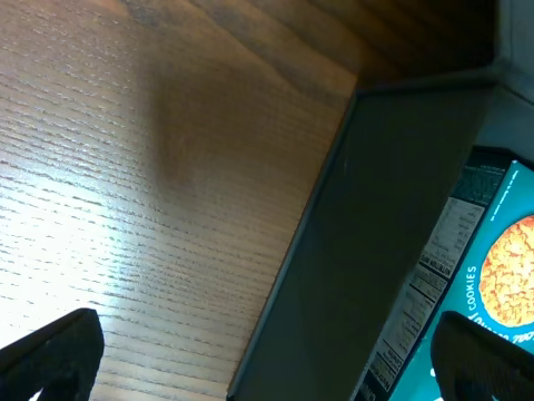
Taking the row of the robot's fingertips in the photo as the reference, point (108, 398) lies below it.
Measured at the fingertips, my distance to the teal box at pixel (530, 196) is 0.146 metres.
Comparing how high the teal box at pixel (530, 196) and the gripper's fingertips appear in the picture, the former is higher.
